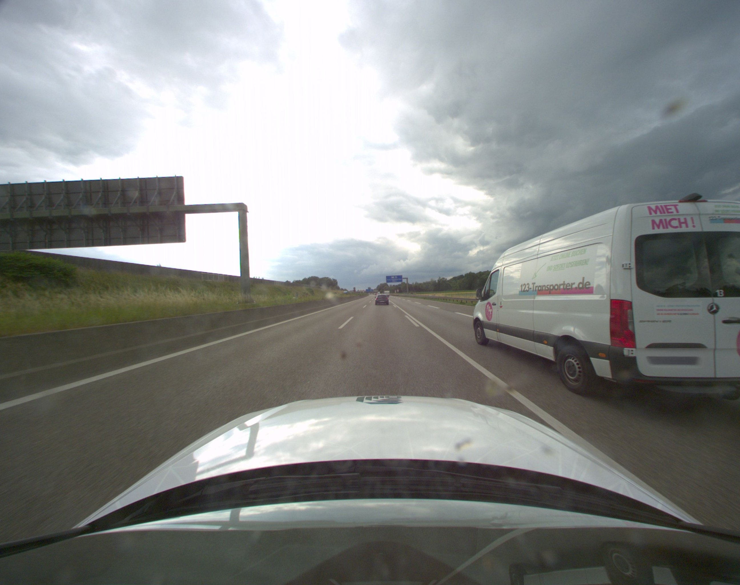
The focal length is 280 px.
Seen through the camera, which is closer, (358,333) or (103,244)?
(358,333)

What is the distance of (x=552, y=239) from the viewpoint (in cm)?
485

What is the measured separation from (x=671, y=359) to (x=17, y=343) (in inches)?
366

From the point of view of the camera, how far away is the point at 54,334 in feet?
17.5

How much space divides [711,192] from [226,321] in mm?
12741

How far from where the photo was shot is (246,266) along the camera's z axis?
17.2 meters

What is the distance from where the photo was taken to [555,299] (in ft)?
14.9

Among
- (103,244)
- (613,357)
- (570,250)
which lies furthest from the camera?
(103,244)

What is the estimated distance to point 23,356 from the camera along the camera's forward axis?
4.82 metres

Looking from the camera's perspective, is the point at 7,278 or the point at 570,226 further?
the point at 7,278

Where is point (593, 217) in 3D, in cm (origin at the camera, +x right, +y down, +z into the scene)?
(311, -103, 395)

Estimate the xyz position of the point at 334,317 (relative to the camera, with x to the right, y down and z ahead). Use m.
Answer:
(-2.72, 1.72, 18.31)

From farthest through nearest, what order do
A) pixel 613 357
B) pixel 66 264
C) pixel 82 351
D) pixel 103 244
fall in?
pixel 66 264 > pixel 103 244 > pixel 82 351 > pixel 613 357

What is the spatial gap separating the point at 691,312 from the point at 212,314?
11964mm

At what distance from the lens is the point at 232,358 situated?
683cm

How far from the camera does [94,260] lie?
37338 mm

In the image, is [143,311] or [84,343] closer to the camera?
[84,343]

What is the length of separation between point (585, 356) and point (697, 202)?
2167 millimetres

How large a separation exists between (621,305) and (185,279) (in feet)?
207

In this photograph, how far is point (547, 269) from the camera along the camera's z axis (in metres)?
4.85

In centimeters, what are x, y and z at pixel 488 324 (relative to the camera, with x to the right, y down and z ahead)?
(302, 88, 737)

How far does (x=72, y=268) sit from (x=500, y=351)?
45.7 meters

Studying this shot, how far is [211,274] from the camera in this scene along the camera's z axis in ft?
208
